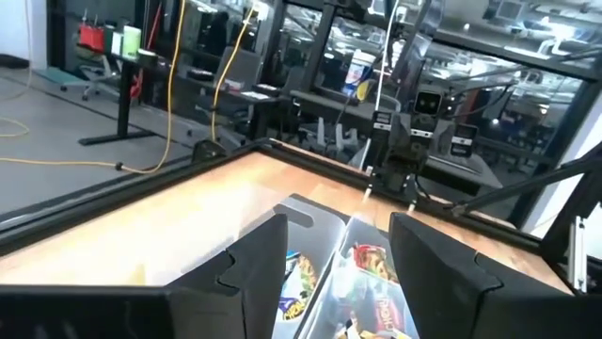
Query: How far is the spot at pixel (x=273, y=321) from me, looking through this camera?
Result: Roughly 0.3 feet.
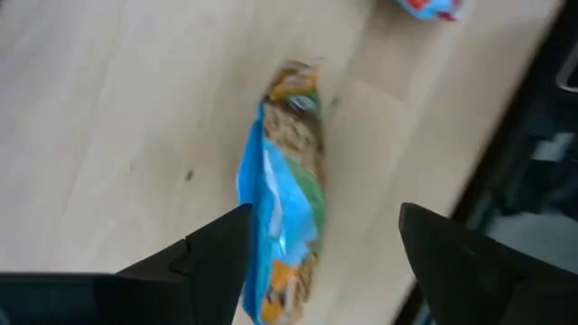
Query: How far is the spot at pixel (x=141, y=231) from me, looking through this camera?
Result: Roughly 0.5 feet.
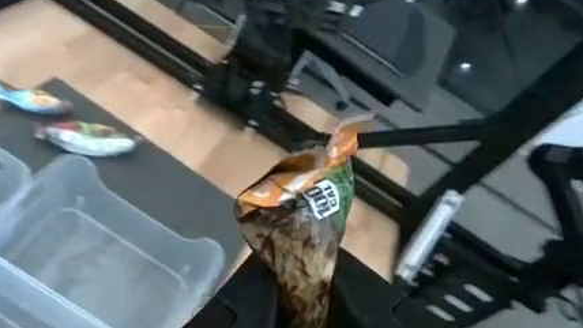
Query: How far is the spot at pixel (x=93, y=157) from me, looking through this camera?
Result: Roughly 1.8 feet.
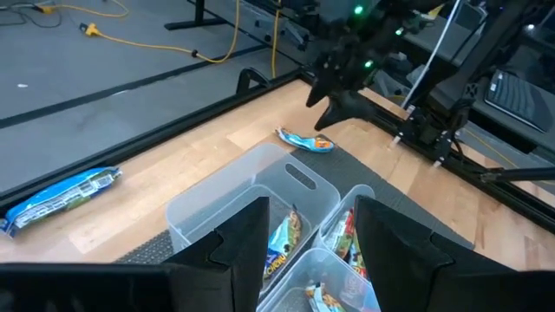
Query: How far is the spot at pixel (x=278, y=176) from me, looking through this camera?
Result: Roughly 1.5 feet.
